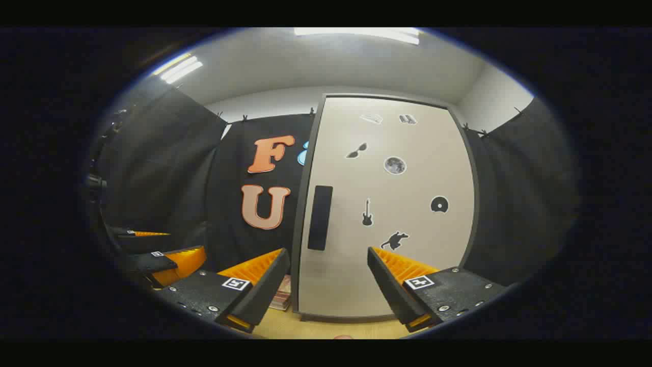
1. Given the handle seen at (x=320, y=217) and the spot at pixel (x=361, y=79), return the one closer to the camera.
The handle seen at (x=320, y=217)
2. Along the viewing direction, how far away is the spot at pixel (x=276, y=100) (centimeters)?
179.6 centimeters
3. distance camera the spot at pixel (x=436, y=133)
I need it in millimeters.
327 millimeters
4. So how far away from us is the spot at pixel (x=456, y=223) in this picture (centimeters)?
25.6 centimeters
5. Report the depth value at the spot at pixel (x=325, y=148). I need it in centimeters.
35.4 centimeters
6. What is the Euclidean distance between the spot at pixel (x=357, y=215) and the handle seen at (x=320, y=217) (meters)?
0.071 meters
